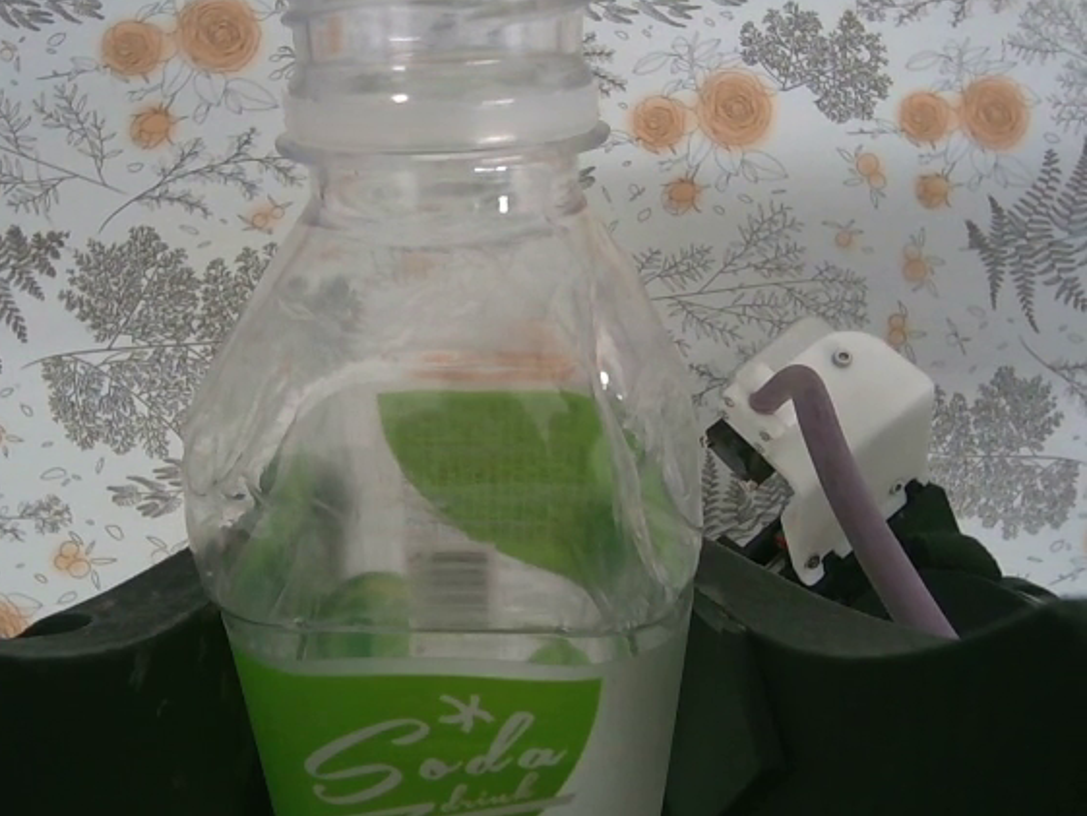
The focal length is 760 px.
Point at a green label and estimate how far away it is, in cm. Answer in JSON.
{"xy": [378, 762], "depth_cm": 7.7}
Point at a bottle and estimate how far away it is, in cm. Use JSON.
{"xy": [516, 609], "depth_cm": 7.5}
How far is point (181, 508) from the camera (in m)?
0.357
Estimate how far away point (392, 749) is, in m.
0.076
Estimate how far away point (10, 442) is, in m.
0.350
